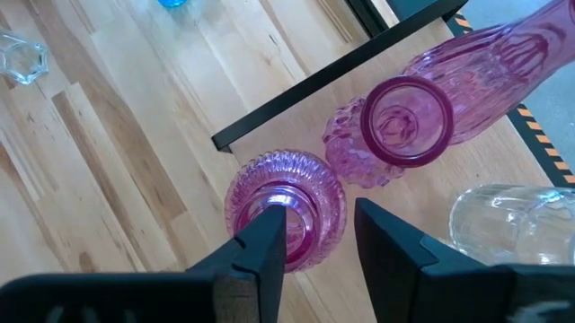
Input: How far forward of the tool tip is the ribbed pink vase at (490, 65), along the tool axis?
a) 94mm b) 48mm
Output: b
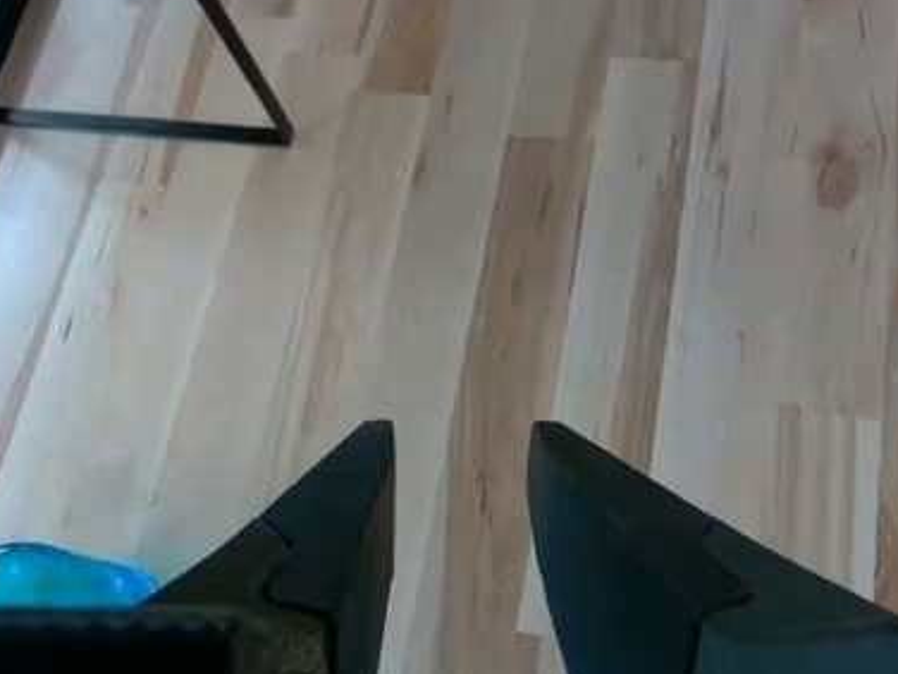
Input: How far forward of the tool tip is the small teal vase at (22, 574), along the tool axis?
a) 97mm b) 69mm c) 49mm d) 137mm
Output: d
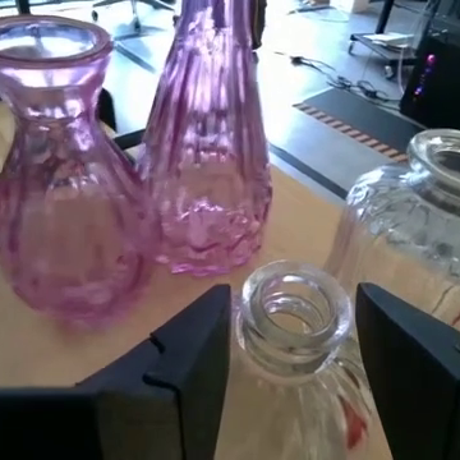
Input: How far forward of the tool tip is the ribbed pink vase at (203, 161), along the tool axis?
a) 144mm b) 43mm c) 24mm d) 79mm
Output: d
